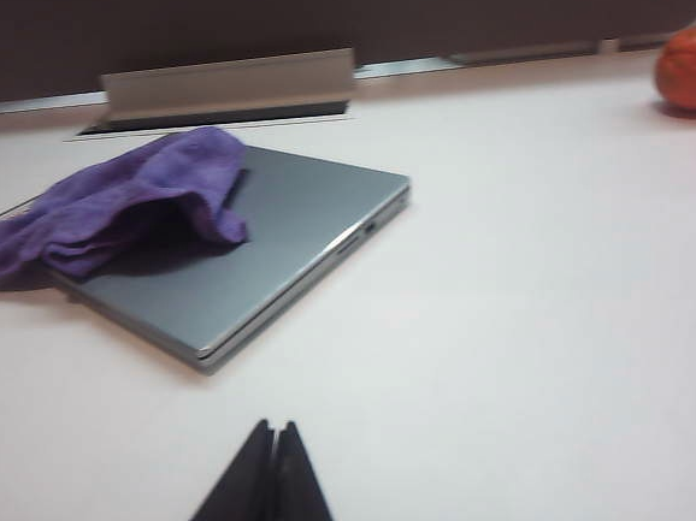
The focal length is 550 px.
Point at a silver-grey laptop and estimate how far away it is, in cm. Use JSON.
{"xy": [195, 299], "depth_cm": 34.7}
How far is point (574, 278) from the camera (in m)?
0.34
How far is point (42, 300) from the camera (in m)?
0.41
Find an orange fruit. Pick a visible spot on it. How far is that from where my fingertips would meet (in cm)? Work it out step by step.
Where the fingertips would meet: pixel (278, 443), depth ≈ 9.6 cm
Orange fruit: pixel (682, 64), depth ≈ 48.5 cm
Forward = object depth - fingertip depth = 48.5 - 9.6 = 38.9 cm
Right of the fingertips ≈ 32.0 cm
Down from the fingertips ≈ -18.4 cm
Total distance = √(forward² + right² + down²) = √(38.9² + 32.0² + (-18.4)²) = 53.6 cm
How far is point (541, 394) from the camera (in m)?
0.27
